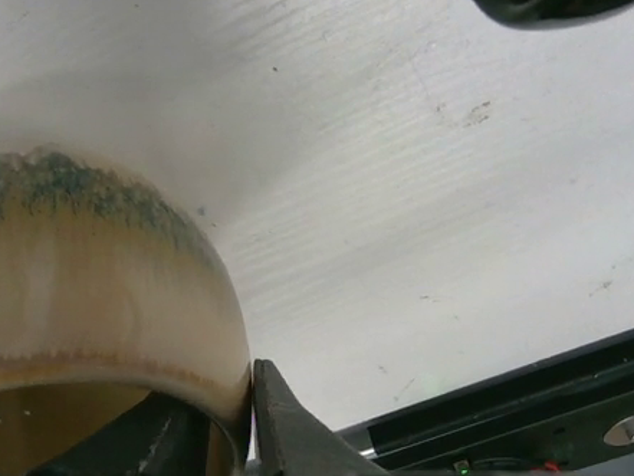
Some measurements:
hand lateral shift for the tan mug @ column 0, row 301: 3.4 cm left
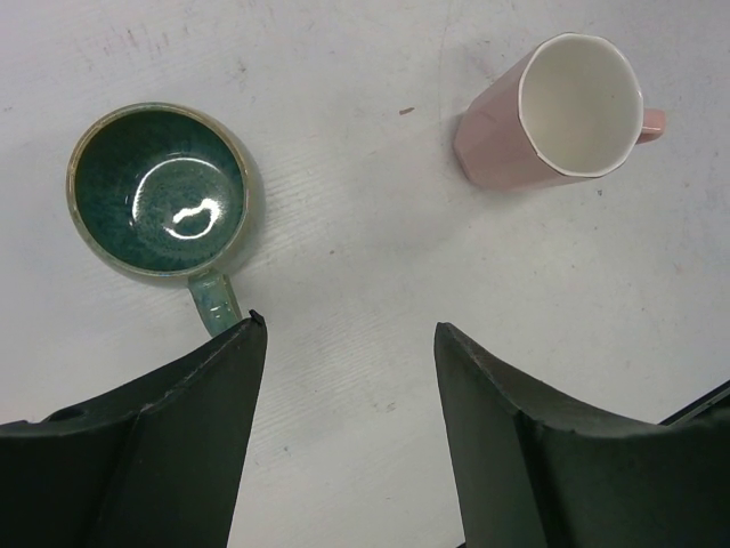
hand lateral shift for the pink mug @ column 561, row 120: 14.0 cm right
